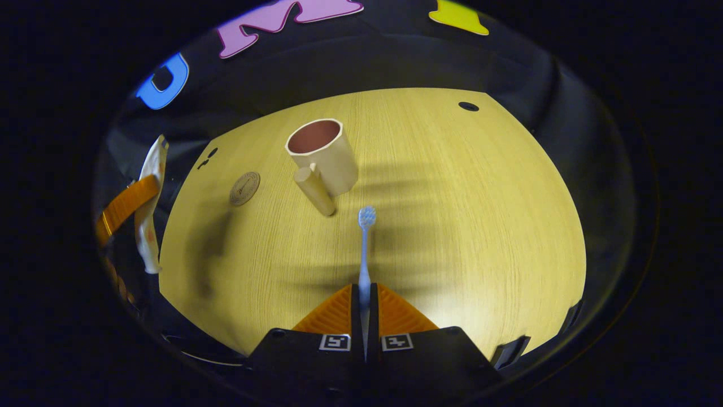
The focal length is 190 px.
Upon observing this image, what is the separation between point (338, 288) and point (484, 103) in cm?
61.5

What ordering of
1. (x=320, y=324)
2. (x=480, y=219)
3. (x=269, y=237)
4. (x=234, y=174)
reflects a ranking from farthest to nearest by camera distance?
(x=234, y=174) → (x=269, y=237) → (x=480, y=219) → (x=320, y=324)

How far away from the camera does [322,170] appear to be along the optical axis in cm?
21.6

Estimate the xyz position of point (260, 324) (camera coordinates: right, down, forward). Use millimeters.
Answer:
(-156, 202, 189)

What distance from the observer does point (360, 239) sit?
0.765 ft

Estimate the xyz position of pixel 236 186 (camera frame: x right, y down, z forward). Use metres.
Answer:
(-0.287, -0.056, 0.344)

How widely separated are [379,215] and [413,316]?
174mm

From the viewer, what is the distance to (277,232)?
26.4 centimetres

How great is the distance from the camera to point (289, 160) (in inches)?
13.61

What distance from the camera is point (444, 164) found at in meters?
0.266

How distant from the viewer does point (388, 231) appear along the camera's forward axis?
232mm

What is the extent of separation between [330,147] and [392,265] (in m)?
0.174

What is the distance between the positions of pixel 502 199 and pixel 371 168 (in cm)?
22.0

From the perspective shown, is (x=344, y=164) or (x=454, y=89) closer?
(x=344, y=164)

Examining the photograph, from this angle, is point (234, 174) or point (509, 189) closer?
point (509, 189)

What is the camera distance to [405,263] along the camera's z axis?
207 millimetres

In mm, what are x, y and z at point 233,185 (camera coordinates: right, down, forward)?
(-304, -61, 350)

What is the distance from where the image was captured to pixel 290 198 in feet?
0.963

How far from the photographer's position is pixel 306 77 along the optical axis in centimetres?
35.8

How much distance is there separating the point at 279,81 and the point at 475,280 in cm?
65.2

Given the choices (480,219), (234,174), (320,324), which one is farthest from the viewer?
(234,174)

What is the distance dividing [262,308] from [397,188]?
0.963 ft

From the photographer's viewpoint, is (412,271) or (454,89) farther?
(454,89)
